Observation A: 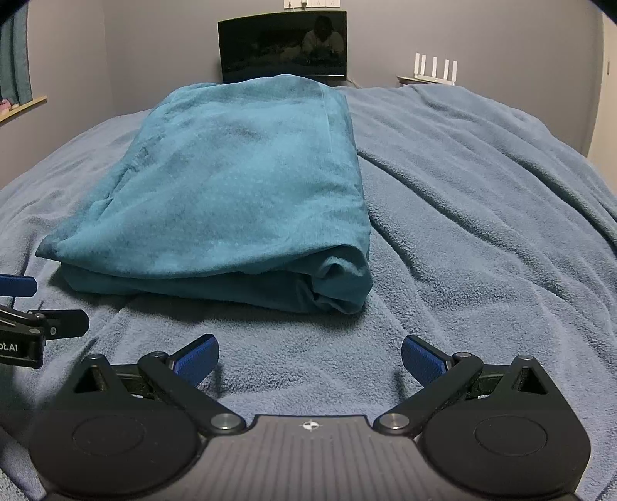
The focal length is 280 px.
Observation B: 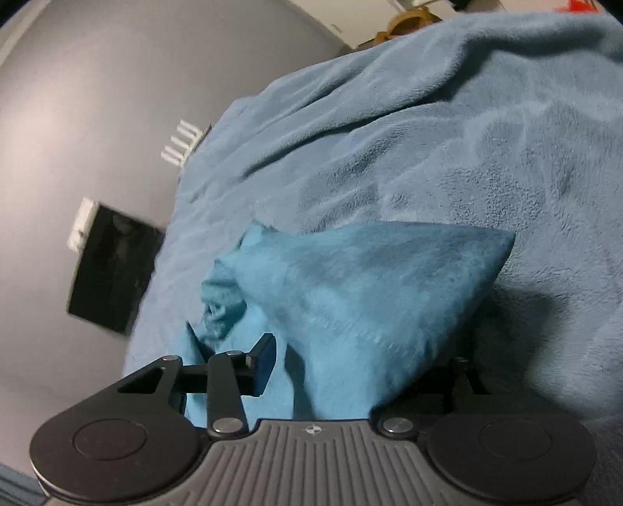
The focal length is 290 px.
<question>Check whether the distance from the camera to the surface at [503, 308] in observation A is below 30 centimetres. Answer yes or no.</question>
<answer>Yes</answer>
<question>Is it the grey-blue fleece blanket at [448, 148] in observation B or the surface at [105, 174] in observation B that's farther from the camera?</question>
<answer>The surface at [105, 174] in observation B</answer>
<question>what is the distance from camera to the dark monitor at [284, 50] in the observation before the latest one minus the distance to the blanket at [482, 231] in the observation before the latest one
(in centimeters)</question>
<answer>130.8 centimetres</answer>
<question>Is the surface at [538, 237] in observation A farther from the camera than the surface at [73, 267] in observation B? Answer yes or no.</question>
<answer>No</answer>
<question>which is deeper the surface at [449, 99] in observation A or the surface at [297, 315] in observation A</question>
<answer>The surface at [449, 99] in observation A</answer>
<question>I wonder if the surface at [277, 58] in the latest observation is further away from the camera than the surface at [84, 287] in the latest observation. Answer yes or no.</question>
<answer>Yes</answer>
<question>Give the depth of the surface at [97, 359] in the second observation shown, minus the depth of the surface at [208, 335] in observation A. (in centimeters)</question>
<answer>182.4 centimetres</answer>
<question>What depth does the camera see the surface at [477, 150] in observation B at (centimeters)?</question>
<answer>17.2 centimetres</answer>
